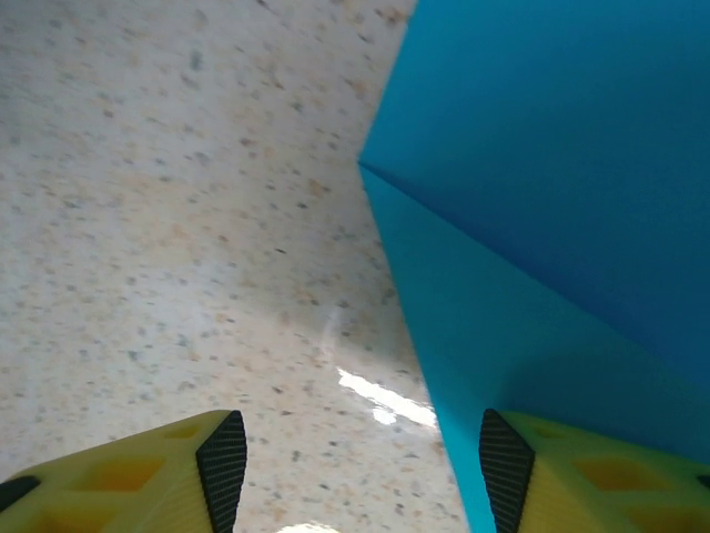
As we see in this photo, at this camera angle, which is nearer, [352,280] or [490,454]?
[490,454]

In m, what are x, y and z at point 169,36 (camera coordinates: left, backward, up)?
(0.057, -0.132, 0.072)

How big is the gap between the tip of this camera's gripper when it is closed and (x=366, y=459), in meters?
0.040

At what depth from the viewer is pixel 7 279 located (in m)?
0.185

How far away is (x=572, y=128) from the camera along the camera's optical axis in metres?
0.092

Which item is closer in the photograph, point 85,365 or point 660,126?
point 660,126

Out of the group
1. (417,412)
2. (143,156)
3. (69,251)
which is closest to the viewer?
(417,412)

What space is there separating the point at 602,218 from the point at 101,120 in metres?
0.157

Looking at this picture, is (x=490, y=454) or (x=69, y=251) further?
(x=69, y=251)

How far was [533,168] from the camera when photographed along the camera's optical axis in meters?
0.096

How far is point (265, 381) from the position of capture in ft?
0.450

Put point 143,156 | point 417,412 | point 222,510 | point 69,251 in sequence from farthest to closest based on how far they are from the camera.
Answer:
point 69,251 > point 143,156 > point 417,412 > point 222,510

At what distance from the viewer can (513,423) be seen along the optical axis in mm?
80

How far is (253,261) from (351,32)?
0.069 metres

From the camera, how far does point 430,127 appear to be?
0.342 ft

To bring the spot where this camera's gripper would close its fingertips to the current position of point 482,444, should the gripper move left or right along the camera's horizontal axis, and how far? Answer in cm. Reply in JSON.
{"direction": "right", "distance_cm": 2.6}

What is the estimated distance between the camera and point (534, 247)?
99 millimetres

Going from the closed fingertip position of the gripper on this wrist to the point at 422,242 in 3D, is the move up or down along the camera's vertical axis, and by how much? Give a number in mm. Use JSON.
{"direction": "up", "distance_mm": 42}

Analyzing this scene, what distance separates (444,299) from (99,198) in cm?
12.7

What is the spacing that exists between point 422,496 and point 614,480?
6.5 cm

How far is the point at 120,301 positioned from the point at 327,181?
3.76 inches

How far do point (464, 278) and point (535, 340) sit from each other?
2.2cm

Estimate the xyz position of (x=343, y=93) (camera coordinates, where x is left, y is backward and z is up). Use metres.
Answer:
(0.003, -0.112, 0.046)

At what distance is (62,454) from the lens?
189mm

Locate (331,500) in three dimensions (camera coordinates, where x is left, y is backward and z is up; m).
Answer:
(0.008, -0.134, -0.071)

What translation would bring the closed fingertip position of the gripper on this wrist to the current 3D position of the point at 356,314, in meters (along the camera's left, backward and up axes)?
(0.001, -0.028, 0.022)

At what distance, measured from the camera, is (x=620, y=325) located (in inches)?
3.68
